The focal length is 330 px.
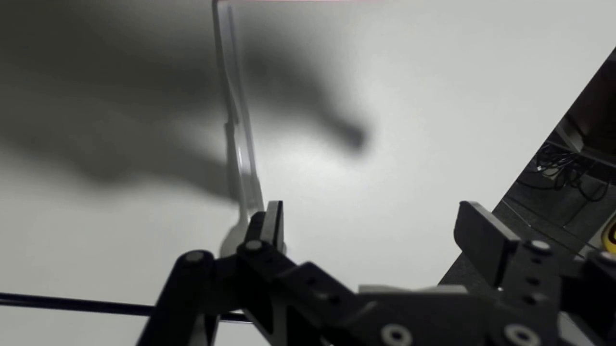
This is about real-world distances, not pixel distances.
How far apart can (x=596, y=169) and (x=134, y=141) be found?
101.8cm

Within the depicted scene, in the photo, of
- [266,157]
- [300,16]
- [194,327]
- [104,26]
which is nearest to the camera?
[194,327]

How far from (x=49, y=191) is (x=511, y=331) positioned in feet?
0.55

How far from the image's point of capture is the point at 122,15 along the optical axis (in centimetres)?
12.1

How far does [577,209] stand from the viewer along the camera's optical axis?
1403 millimetres

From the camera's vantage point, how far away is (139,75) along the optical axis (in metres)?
0.13

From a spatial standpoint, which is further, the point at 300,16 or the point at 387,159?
the point at 387,159

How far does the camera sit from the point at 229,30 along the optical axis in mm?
135

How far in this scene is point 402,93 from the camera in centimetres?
17.9

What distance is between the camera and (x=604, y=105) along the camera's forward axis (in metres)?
0.70

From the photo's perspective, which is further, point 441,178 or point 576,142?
point 576,142

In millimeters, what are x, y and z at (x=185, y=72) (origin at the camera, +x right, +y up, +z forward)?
(-49, 42, 136)

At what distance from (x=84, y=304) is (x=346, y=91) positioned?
17.2 cm

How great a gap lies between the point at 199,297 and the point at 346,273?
0.515 ft

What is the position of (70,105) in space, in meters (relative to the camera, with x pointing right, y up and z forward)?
(-0.090, 0.026, 0.127)

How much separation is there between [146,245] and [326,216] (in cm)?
9.9

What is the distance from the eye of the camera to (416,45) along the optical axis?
169 mm

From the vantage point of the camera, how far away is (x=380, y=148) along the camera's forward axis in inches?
7.54

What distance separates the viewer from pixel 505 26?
18.5cm

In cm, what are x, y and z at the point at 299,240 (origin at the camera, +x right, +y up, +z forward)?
(-0.2, -4.2, 20.1)

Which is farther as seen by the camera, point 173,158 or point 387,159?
point 387,159

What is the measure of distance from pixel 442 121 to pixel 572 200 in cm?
155.0

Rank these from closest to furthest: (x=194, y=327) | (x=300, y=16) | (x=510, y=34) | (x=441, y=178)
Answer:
(x=194, y=327) < (x=300, y=16) < (x=510, y=34) < (x=441, y=178)
